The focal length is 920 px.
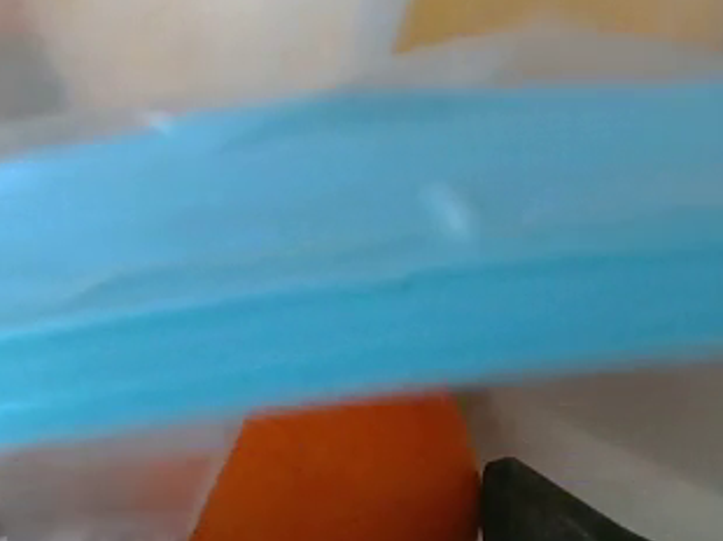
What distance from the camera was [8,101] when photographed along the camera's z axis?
20.9 centimetres

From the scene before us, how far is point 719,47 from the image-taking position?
14.1cm

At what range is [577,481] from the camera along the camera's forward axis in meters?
0.166

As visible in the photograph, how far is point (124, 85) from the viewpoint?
192 millimetres

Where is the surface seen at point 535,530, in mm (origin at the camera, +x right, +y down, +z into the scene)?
(23, 35, 121)

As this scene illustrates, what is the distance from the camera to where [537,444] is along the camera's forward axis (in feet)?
0.551

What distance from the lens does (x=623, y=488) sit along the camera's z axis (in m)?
0.163

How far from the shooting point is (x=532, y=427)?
6.59 inches

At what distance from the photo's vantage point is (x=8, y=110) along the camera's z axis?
0.690 ft

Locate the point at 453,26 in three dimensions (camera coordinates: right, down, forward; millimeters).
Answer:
(15, -41, 163)

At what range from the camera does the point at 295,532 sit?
127mm

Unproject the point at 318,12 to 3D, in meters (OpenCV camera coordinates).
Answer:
(-0.008, -0.047, 0.174)
